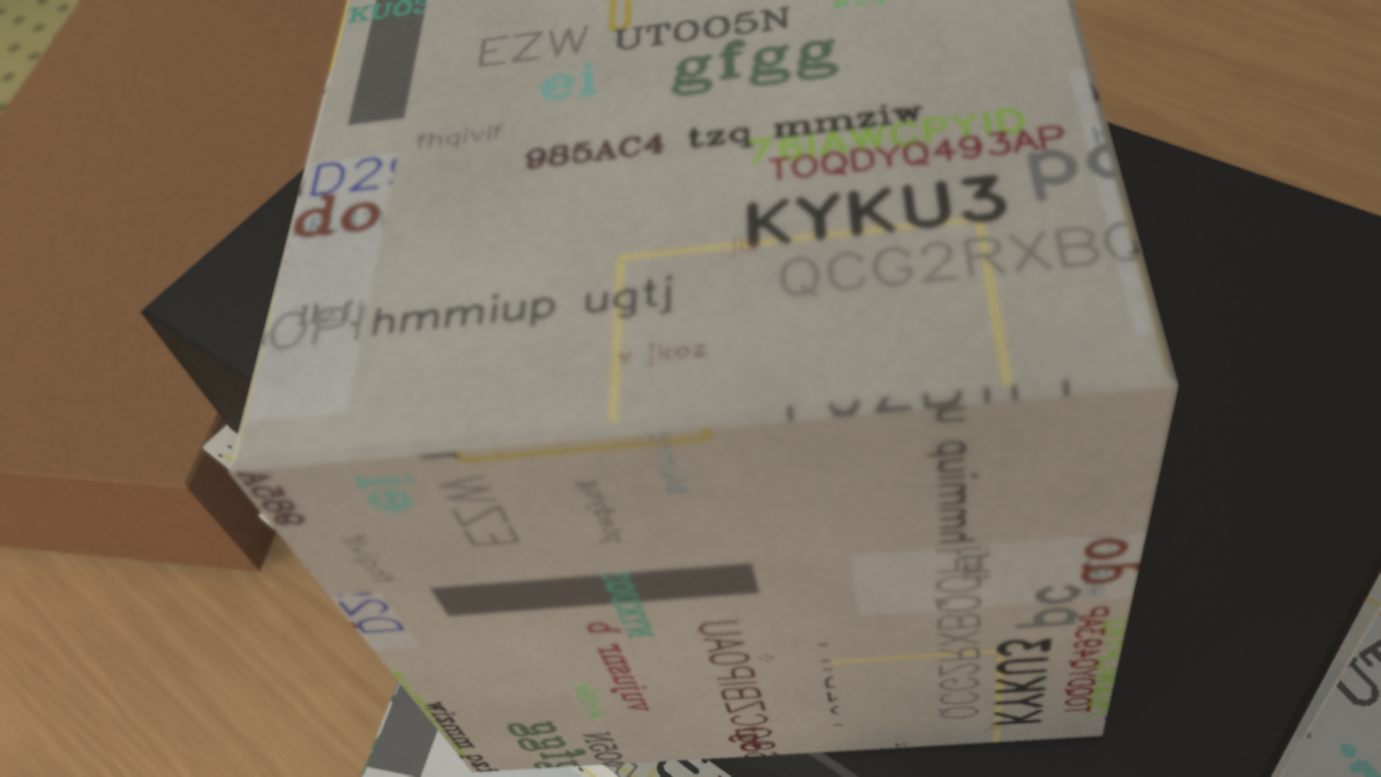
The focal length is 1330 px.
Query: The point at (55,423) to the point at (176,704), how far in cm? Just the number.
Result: 7.2
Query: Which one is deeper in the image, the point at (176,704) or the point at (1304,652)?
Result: point at (176,704)
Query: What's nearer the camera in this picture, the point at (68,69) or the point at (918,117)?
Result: point at (918,117)
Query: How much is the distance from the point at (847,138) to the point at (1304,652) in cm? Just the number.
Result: 8.5
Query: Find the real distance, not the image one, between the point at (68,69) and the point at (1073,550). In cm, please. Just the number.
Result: 37.6
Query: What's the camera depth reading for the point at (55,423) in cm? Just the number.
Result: 31.4
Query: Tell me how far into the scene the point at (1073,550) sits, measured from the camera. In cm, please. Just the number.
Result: 11.6
